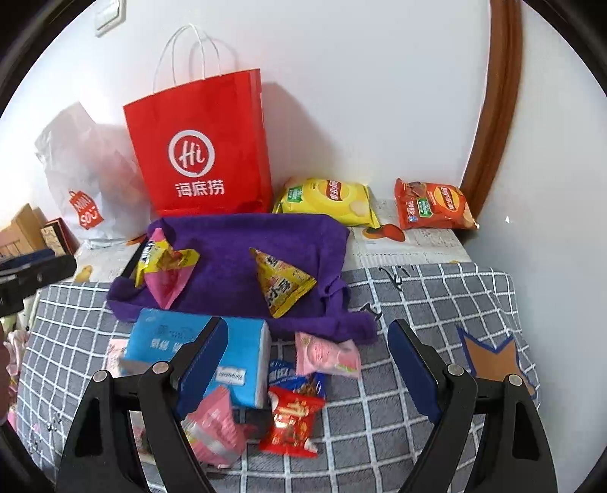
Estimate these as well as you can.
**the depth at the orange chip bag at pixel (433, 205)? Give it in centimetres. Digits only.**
42

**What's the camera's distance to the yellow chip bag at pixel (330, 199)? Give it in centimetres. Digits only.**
41

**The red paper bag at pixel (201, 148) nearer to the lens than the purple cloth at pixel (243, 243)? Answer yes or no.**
Yes.

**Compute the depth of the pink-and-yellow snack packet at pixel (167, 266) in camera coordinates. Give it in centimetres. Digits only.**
29

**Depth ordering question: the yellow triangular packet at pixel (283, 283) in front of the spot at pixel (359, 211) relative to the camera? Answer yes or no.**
Yes.

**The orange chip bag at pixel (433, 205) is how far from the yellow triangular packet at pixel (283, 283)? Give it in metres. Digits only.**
0.34

